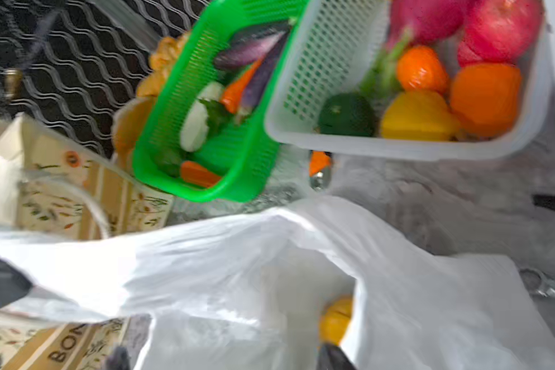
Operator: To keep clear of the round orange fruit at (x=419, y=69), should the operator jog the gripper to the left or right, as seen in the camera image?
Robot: Left
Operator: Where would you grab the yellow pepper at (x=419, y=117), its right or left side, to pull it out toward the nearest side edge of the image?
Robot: Right
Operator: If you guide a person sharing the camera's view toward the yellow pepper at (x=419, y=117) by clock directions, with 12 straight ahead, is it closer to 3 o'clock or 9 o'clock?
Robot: 3 o'clock
